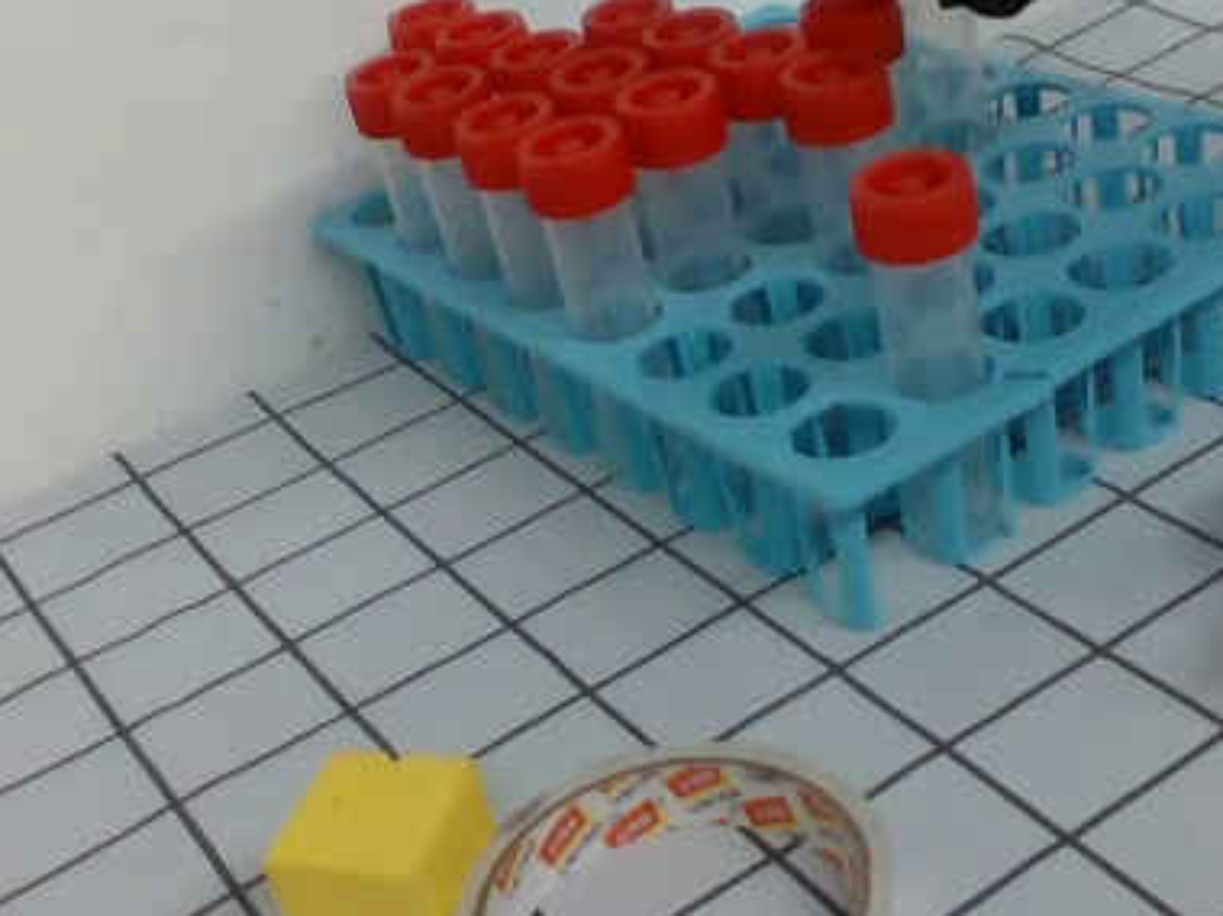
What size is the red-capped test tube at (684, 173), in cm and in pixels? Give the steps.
Physical span ≈ 6.0 cm
Edge pixels: (660, 74), (712, 283)
Apparent span = √((712 − 660)² + (283 − 74)²) = 215 px
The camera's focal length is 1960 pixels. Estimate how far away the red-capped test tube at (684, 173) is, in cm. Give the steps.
Distance from the camera = focal length × physical span / apparent span = 1960 × 6.0 / 215 = 54.7 cm
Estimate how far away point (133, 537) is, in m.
0.59
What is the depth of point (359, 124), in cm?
59.0
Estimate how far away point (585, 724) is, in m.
0.48
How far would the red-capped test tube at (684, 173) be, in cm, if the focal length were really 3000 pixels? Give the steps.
Distance from the camera = focal length × physical span / apparent span = 3000 × 6.0 / 215 = 83.7 cm
